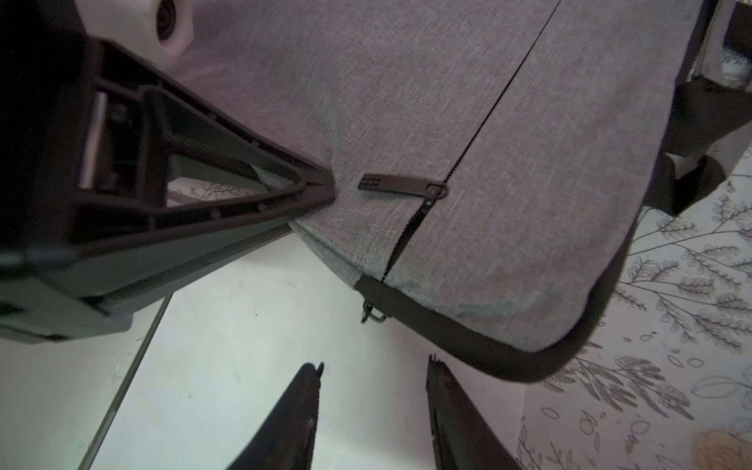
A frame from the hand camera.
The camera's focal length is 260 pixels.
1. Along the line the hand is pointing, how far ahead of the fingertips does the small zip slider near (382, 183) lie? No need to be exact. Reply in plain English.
The small zip slider near (382, 183) lies ahead of the gripper tips, along the gripper axis, by 4 cm.
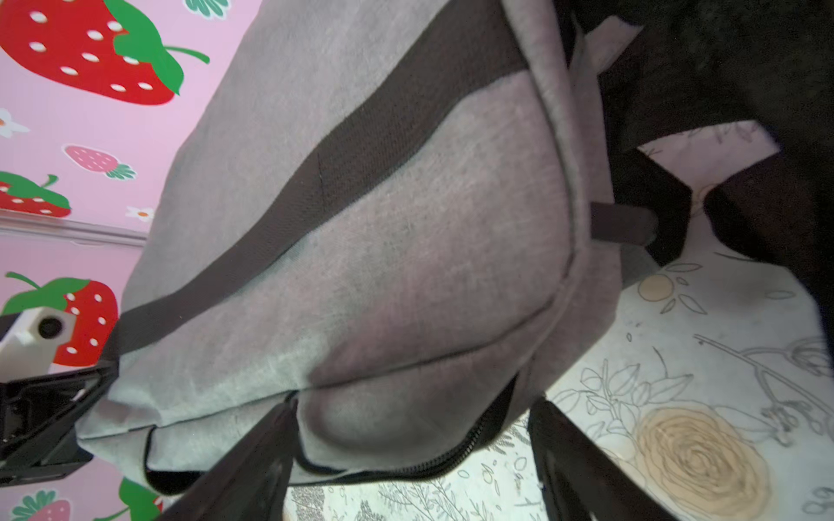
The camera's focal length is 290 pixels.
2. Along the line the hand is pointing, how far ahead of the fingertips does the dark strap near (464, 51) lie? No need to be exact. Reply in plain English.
The dark strap near (464, 51) lies ahead of the gripper tips, along the gripper axis, by 3 cm.
